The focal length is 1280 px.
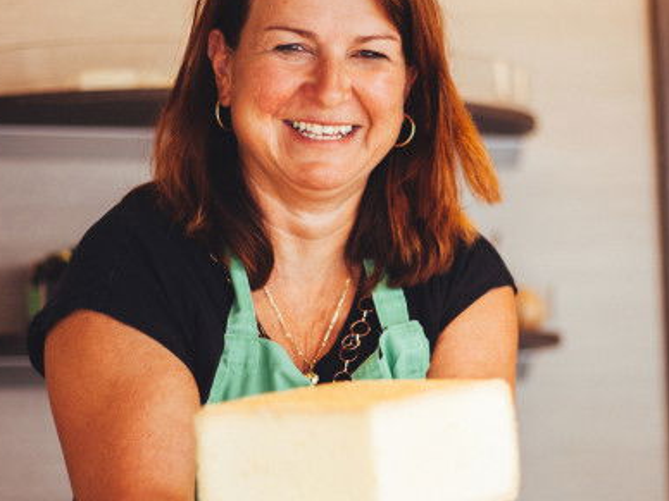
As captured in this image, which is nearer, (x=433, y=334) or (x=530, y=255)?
(x=433, y=334)

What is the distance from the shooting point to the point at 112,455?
34.9 inches

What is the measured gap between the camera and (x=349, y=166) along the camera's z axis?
39.8 inches

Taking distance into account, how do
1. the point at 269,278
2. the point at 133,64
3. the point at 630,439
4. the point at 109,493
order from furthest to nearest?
the point at 630,439 → the point at 133,64 → the point at 269,278 → the point at 109,493

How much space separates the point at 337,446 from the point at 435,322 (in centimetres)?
48

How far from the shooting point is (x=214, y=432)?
67 centimetres

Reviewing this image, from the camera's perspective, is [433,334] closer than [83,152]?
Yes

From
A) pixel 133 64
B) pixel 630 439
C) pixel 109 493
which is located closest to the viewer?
pixel 109 493

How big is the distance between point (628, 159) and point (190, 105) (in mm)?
971

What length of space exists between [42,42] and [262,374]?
82 cm

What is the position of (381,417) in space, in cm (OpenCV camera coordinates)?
(2, 8, 62)

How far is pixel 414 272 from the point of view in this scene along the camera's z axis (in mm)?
1090

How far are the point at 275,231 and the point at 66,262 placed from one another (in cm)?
53

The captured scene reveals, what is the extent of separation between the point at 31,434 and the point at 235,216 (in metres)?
0.74

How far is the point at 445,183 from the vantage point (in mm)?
1130

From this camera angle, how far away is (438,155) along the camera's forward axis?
1128mm

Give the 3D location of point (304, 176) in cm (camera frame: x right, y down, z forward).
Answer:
(-2, -6, 102)

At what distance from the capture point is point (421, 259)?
1.10m

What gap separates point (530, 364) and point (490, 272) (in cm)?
74

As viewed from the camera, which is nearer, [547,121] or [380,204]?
[380,204]

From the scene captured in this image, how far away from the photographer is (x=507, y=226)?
1.85 m

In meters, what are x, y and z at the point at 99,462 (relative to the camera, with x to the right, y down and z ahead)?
(-0.16, 0.15, 0.90)

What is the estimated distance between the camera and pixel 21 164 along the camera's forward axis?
1705 millimetres
